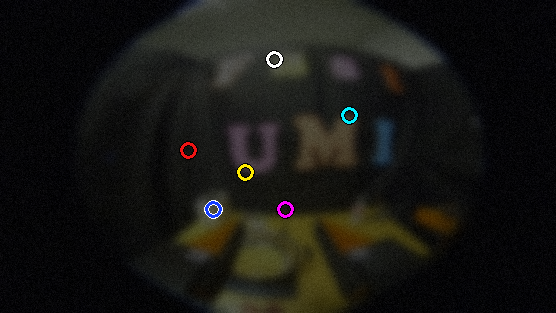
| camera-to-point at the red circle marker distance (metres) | 0.755 |
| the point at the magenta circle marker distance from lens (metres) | 0.712 |
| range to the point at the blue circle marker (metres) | 0.539 |
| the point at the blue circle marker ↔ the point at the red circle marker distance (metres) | 0.477 |
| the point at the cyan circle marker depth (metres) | 0.616 |
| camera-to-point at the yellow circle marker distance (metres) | 0.700 |
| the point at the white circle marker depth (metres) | 0.608 |
